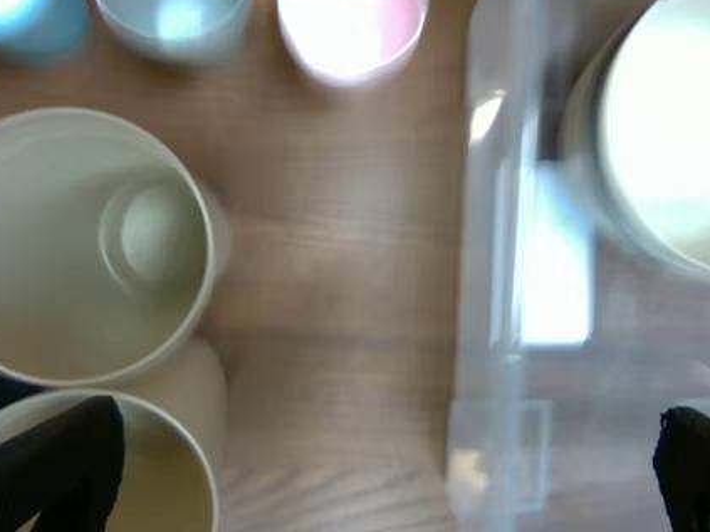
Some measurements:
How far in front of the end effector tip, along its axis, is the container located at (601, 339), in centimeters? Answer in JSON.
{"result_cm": 24.5}
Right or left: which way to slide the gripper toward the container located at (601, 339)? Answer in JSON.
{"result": "right"}
